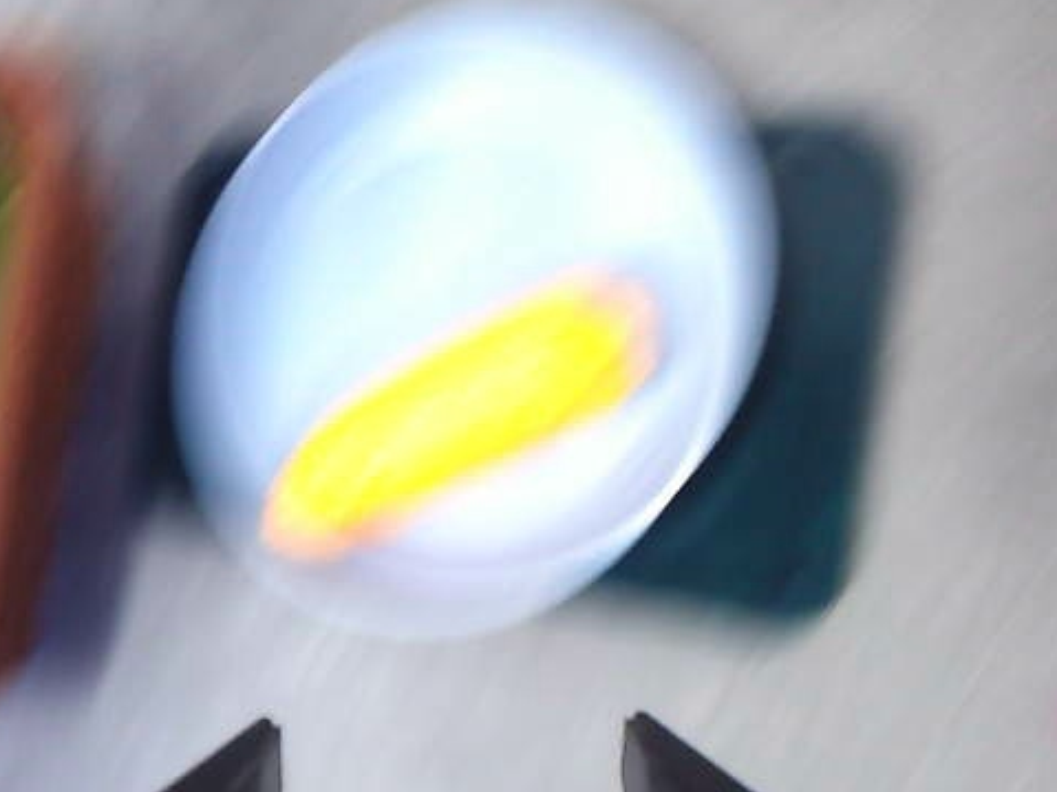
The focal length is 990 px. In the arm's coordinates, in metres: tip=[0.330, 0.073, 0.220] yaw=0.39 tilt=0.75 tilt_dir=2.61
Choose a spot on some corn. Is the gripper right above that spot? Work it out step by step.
Corn: at (460, 409)
Going straight down, the gripper lands at: (767, 734)
Gap right in the picture: about -0.069 m
Gap up in the picture: about 0.089 m
Picture right, in the arm's axes = (cos(yaw), sin(yaw)) = (cos(0.39), sin(0.39)) = (0.925, 0.380)
Picture up, in the arm's axes = (-sin(yaw), cos(yaw)) = (-0.380, 0.925)
Move = gap right * picture right + gap up * picture up = -0.069 * (0.925, 0.380) + 0.089 * (-0.380, 0.925) = (-0.098, 0.056) m
Goal = tip + move = (0.330, 0.073) + (-0.098, 0.056) = (0.232, 0.129) m
Length of the move = sqrt((-0.098)^2 + 0.056^2) = 0.113 m
Lined up (within 0.02 m)? 0.113 >= 0.02, so no
